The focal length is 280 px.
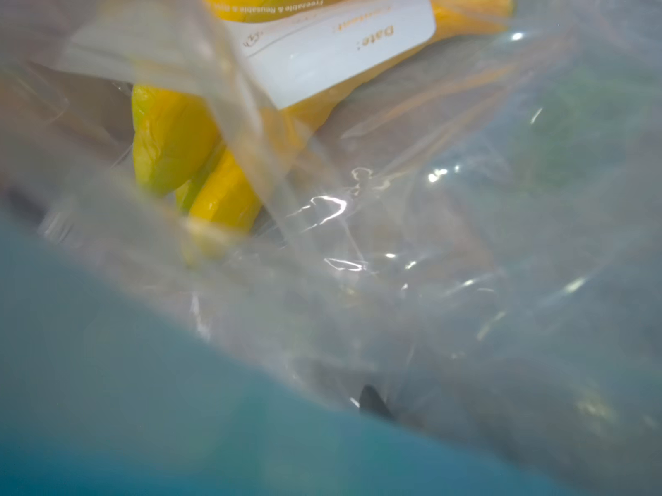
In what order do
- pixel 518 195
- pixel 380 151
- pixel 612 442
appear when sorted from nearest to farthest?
1. pixel 612 442
2. pixel 518 195
3. pixel 380 151

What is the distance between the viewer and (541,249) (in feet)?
0.340

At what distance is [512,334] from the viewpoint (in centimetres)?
9.8

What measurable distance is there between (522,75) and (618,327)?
0.341 feet

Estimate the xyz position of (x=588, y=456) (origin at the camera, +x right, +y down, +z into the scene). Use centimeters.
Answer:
(7.0, 5.3, 8.2)

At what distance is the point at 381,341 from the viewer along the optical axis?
0.115 m

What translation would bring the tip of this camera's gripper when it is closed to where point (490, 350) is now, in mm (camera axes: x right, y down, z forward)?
(60, -16, 3)

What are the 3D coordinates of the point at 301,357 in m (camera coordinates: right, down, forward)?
(-0.014, 0.046, 0.127)

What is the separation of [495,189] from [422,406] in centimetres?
8.4

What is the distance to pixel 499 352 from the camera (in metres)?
0.098

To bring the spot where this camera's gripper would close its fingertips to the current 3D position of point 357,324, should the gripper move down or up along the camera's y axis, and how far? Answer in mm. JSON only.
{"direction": "up", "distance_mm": 18}

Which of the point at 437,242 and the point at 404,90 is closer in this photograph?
the point at 437,242

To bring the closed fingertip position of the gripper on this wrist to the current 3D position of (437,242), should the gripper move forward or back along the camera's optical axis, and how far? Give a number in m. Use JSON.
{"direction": "forward", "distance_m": 0.023}

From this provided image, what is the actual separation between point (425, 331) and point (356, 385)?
3.4 cm

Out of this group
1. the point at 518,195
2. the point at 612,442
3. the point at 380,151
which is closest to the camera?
the point at 612,442

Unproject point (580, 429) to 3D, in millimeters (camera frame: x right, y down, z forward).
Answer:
(70, 48, 84)

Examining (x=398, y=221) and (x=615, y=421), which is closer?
(x=615, y=421)

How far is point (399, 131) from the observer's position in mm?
145

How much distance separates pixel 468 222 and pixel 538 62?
0.079 meters

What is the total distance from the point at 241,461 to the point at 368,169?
12.3cm

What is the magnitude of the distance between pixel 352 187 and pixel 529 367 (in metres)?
0.098

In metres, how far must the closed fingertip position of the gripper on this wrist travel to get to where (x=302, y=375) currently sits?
0.029

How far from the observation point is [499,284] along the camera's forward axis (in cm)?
10.5

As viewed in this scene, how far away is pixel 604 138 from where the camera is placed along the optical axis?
4.27 inches

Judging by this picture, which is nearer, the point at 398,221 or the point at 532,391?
the point at 532,391

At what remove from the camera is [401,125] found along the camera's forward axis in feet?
0.479

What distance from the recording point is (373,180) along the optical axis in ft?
0.464
